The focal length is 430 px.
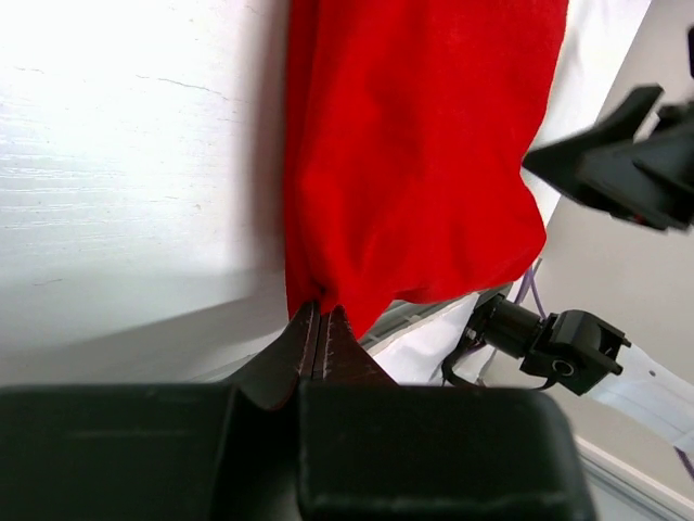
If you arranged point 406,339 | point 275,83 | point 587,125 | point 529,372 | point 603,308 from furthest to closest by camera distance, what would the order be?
point 603,308
point 587,125
point 529,372
point 406,339
point 275,83

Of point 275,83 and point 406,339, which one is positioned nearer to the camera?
point 275,83

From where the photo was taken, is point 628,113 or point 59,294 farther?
point 628,113

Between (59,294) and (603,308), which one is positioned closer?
(59,294)

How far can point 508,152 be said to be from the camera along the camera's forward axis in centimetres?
22.2

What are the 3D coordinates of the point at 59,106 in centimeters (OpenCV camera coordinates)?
(-5.1, -2.9, 7.7)

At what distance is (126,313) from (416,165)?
0.358 ft

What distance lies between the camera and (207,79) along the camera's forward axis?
0.099m

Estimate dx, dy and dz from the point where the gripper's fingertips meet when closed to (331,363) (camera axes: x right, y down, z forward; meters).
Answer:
(0.004, 0.004, -0.059)

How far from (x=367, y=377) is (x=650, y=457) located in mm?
935

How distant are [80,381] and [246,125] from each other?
0.261 ft

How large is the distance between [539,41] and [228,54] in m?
0.182

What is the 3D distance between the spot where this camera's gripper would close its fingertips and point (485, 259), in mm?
112

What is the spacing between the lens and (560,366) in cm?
46.8

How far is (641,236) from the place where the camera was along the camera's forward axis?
2.294 feet

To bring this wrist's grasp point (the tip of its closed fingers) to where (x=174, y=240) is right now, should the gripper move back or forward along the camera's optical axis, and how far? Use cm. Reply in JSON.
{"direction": "back", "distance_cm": 3.7}

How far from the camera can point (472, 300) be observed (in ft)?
1.444

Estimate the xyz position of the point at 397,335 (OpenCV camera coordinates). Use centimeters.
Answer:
(4.1, 5.0, 29.8)

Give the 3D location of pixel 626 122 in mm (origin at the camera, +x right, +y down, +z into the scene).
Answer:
(220, -109, 323)

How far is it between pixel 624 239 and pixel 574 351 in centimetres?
37.4

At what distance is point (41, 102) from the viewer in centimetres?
7.5

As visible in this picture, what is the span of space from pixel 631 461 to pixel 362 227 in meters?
0.911

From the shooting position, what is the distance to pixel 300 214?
0.134m

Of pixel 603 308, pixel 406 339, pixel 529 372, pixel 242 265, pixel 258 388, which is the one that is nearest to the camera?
pixel 258 388

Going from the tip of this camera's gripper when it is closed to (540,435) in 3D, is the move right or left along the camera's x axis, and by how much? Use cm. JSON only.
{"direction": "right", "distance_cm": 2.0}

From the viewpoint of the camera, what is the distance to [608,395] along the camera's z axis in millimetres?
451

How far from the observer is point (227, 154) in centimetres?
11.3
